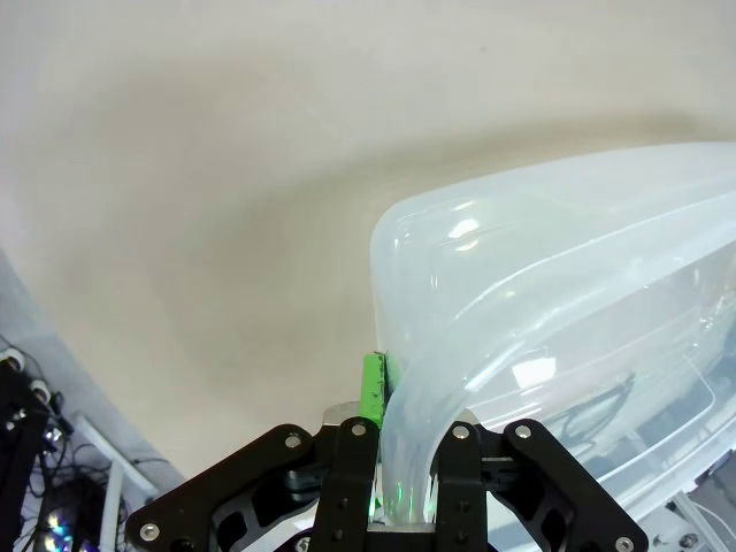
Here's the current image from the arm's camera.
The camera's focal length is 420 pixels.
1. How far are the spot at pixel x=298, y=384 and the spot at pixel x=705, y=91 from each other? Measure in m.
0.32m
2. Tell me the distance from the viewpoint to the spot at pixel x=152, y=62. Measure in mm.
125mm
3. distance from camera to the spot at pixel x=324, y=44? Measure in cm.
14cm
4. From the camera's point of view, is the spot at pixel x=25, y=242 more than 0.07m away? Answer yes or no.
Yes
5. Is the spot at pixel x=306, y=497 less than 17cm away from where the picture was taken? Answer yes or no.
Yes
